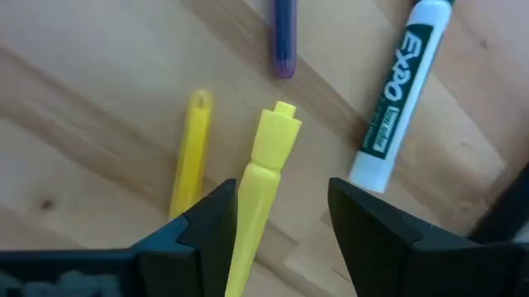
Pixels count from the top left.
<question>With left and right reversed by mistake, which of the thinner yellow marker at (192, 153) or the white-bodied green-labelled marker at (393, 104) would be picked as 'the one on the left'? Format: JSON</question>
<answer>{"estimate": "the white-bodied green-labelled marker"}</answer>
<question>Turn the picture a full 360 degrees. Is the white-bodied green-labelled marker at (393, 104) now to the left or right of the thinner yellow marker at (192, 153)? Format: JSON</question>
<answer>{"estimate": "right"}</answer>
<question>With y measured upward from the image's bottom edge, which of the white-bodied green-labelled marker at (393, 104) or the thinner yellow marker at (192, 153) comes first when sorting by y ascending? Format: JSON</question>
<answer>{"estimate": "the thinner yellow marker"}</answer>
